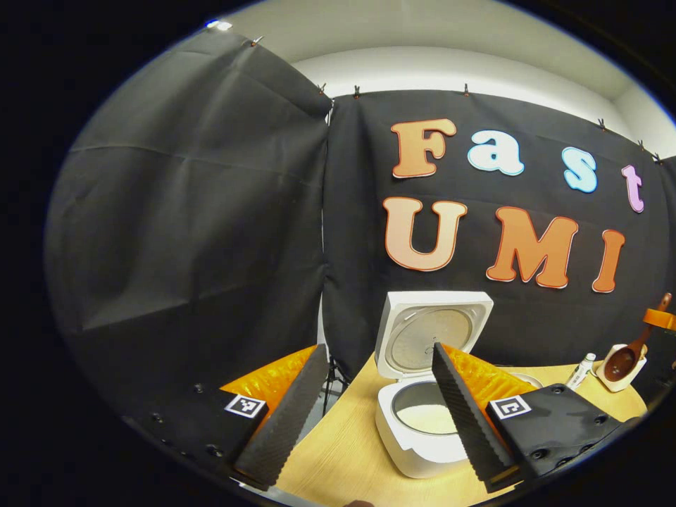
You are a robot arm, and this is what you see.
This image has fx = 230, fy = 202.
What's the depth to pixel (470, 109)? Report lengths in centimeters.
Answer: The depth is 63.0 cm.
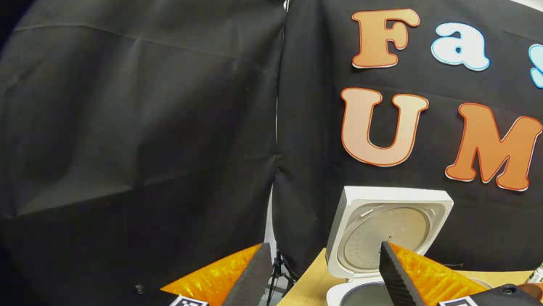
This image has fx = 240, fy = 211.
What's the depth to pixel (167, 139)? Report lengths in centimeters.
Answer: The depth is 57.1 cm.
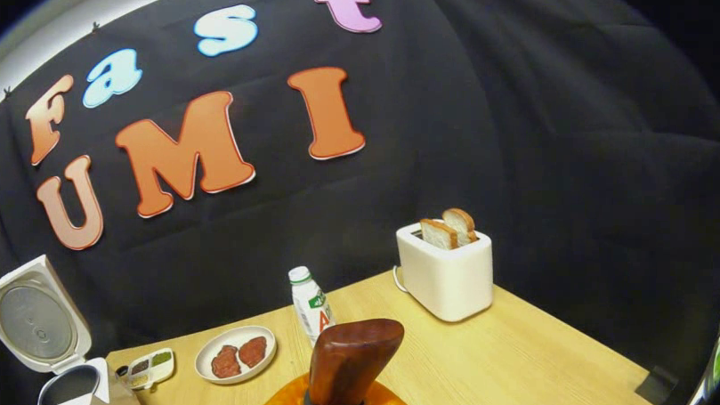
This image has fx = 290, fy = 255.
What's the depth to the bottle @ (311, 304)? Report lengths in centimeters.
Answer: The depth is 43.8 cm.
